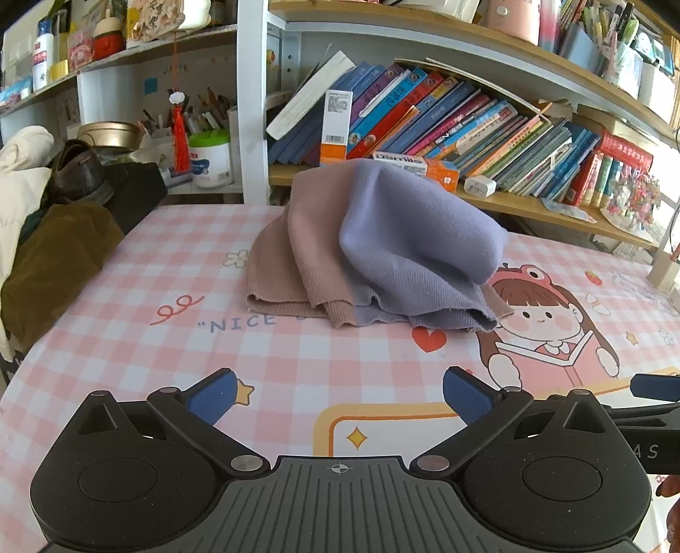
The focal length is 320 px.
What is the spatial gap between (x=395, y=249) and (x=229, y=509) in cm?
30.8

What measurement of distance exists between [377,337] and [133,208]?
427 mm

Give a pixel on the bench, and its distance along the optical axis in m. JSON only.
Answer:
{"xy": [127, 339], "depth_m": 0.255}

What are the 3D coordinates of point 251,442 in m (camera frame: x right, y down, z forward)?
(-0.063, 0.104, 0.199)

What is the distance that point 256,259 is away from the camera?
1.125ft

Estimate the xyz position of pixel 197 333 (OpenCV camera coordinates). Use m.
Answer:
(-0.133, 0.037, 0.271)

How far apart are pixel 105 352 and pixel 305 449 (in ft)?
0.697

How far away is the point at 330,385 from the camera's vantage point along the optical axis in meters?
0.243

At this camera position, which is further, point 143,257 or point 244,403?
point 143,257

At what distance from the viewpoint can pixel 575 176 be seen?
49.8cm

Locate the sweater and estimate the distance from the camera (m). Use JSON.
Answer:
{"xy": [373, 251], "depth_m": 0.320}

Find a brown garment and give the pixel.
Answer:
(55, 260)

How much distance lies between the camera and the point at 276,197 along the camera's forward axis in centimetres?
51.3

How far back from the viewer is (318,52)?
0.545 meters

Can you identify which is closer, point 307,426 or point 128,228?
point 307,426

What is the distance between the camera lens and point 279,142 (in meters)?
0.501

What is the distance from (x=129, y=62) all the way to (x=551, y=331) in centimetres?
95.0

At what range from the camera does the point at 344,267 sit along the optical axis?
12.92 inches

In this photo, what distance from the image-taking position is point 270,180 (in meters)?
0.486

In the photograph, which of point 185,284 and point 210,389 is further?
point 185,284
